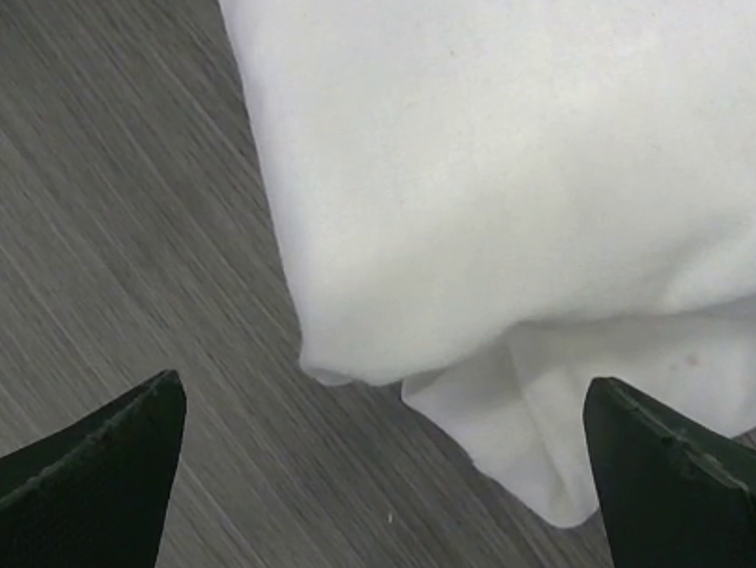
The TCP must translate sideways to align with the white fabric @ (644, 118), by 47mm right.
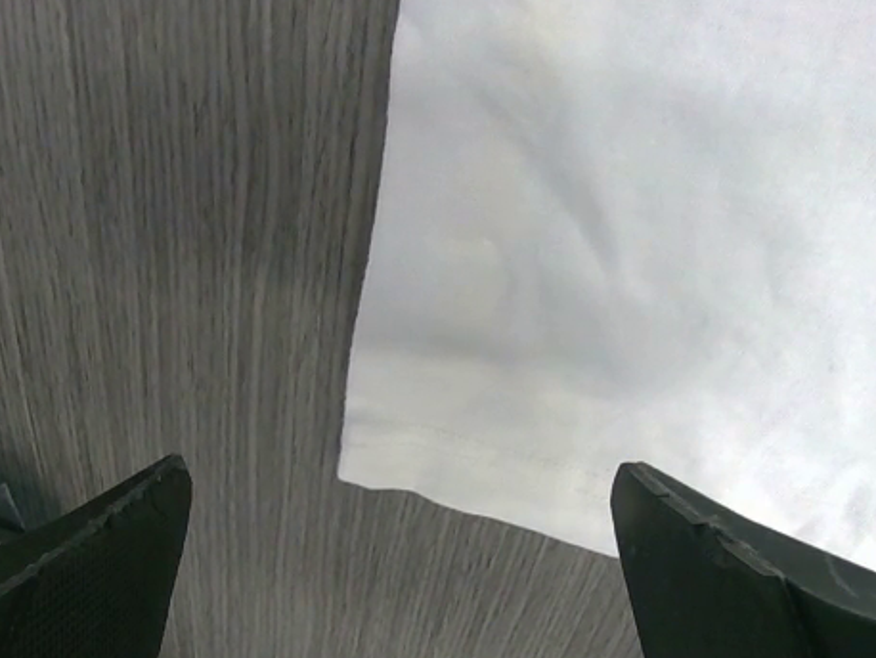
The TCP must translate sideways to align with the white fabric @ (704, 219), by 58mm right.
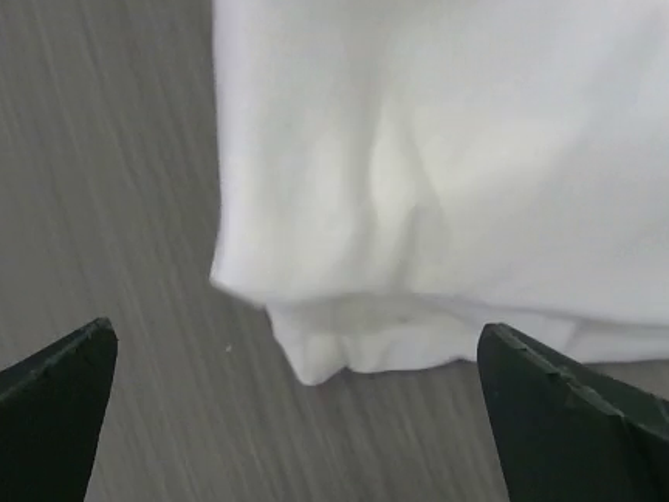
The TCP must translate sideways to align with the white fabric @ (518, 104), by 74mm right.
